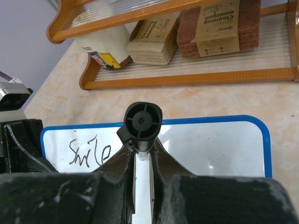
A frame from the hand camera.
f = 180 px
Prompt: In this picture, how far from the camera is point x=11, y=12 in centimeters?
Response: Approx. 59.5 cm.

Prompt: quick check: the black marker at x=143, y=122 or the whiteboard at x=214, y=144 closer to cam?
Response: The black marker.

Prompt: nearer the camera? point x=211, y=166 or point x=166, y=101
Response: Point x=211, y=166.

Prompt: which of point x=122, y=56 and point x=234, y=29 does the camera see from farther away
Response: Point x=122, y=56.

Prompt: how much deeper in the frame is point x=162, y=24 than point x=128, y=113
(in centimeters)
Response: Approx. 33.7 cm.

Prompt: How far is the whiteboard at x=214, y=144 away from the black marker at x=143, y=122 in centimeters?
Response: Approx. 12.9 cm.

